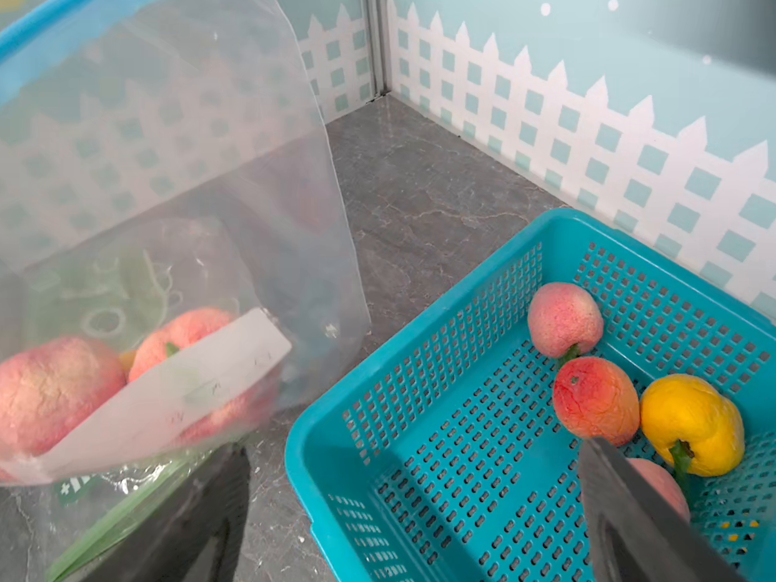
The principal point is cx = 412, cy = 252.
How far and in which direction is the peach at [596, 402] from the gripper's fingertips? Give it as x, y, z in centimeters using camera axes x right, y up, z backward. (15.6, -7.6, -25.7)
